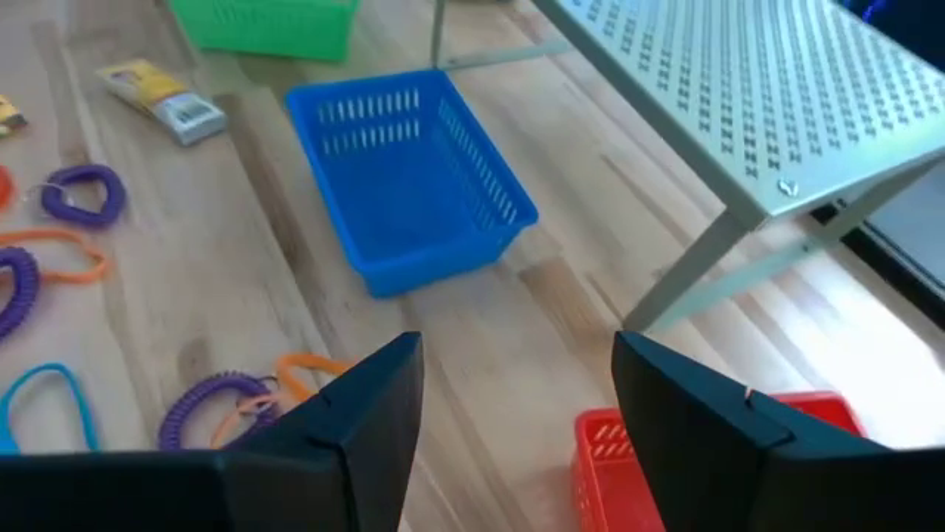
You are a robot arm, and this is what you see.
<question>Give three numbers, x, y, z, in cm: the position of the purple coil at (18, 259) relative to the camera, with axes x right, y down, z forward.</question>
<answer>(-25.7, -0.3, 26.2)</answer>
